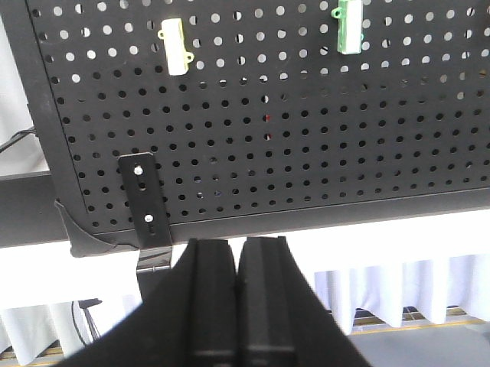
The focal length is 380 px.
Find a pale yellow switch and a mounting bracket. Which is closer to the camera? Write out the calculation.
Pale yellow switch: pixel (175, 47), depth ~ 26.8 cm
Mounting bracket: pixel (143, 199), depth ~ 32.3 cm
Depths: 26.8 < 32.3
Answer: pale yellow switch
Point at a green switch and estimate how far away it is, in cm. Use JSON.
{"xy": [349, 27], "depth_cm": 26.6}
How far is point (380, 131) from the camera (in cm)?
31.4
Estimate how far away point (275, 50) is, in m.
0.286
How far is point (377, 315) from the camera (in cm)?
126.5
